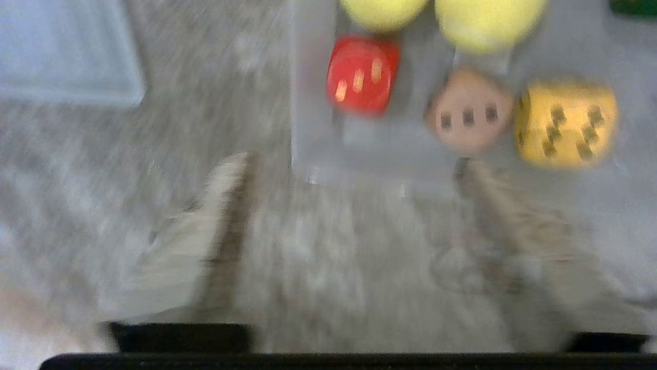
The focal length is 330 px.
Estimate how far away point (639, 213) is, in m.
0.282
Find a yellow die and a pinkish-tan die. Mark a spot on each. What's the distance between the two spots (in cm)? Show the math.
Yellow die: pixel (566, 111), depth: about 22.0 cm
Pinkish-tan die: pixel (468, 114), depth: about 24.0 cm
Gap in the image plane: about 5.9 cm
Depth gap = 24.0 - 22.0 = 2.0 cm
Total distance = sqrt(gap in the image plane^2 + depth gap^2) = sqrt(5.9^2 + 2.0^2) = 6.2 cm
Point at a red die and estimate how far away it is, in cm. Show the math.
Position in the image: (363, 65)
Opposite edges: (353, 111), (370, 38)
Span in pixels = sqrt((370 - 353)^2 + (111 - 38)^2) = 75 px
Physical span: about 5.5 cm
Distance = focal length * physical span / span in pixels = 330 * 5.5 / 75 = 24.2 cm
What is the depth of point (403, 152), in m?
0.322
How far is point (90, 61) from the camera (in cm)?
38.3
